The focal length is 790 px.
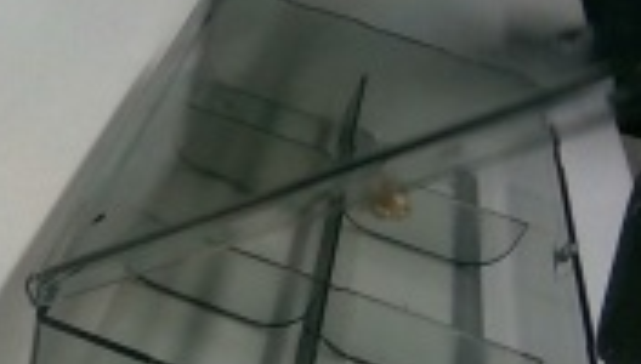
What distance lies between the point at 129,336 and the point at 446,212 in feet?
0.446

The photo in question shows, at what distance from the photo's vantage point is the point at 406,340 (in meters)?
0.230

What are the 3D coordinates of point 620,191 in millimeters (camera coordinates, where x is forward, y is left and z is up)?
(364, -120, -4)

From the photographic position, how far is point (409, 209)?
0.296 meters

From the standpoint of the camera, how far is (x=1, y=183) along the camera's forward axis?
240 millimetres

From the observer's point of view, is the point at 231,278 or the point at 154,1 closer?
the point at 231,278

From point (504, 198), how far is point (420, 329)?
9.6 cm

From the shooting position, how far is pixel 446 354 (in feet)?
0.763

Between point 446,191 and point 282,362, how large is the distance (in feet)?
0.384

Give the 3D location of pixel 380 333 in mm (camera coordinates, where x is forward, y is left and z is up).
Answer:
(230, -15, -42)

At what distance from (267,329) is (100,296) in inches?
1.95

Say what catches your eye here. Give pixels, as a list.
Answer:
- clear box [311,336]

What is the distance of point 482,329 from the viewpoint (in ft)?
0.873

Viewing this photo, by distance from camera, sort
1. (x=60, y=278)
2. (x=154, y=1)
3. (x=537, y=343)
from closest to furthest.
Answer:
1. (x=60, y=278)
2. (x=537, y=343)
3. (x=154, y=1)

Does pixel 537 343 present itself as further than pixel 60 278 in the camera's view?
Yes

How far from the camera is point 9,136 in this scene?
0.258 meters

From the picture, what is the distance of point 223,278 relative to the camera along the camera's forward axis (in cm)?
24.1

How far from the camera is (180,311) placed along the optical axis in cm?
22.6
